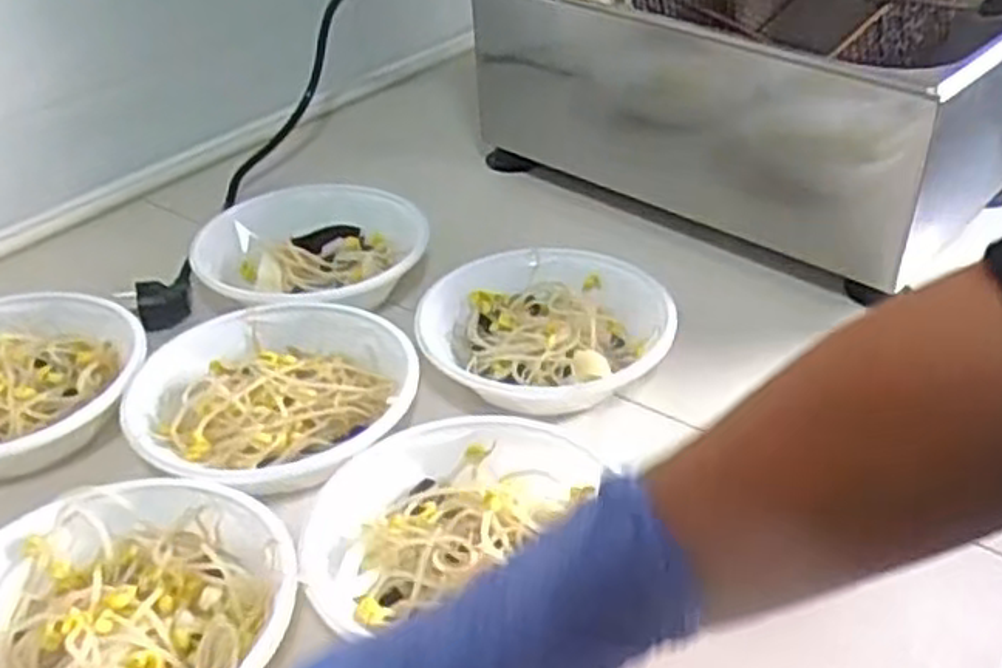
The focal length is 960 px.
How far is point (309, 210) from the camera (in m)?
0.707
